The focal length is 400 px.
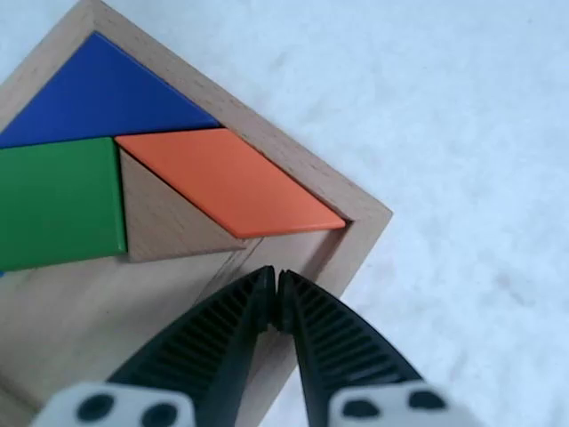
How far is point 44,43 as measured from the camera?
0.390 feet

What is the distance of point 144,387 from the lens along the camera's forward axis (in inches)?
3.08

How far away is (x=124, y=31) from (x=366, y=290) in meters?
0.109

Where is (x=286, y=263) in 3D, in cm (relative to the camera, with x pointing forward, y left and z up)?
(12.5, 0.2, -1.6)

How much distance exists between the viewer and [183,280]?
12.1 centimetres

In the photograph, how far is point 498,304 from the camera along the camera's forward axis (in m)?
0.132

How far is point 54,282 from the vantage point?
0.382ft

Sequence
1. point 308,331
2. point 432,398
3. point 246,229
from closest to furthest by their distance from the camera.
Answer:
point 432,398 → point 308,331 → point 246,229

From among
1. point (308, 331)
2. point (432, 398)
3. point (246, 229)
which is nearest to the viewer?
point (432, 398)

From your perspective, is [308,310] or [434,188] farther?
[434,188]

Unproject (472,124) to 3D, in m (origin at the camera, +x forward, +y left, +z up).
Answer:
(0.138, -0.062, 0.031)

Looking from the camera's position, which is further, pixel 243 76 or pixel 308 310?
pixel 243 76

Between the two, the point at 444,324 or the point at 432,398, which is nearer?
the point at 432,398

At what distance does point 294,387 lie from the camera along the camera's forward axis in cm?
12.3

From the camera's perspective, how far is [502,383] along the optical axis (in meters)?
0.130

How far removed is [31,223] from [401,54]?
0.126m

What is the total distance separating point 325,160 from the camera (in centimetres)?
13.1

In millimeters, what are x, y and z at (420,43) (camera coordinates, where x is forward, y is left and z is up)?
(140, -44, 59)

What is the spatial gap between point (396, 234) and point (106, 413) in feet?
0.309

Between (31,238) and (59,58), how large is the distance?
54mm

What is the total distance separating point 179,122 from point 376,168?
64 mm

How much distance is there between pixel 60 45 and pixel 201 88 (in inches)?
1.69

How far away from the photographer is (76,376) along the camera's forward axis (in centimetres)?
11.5
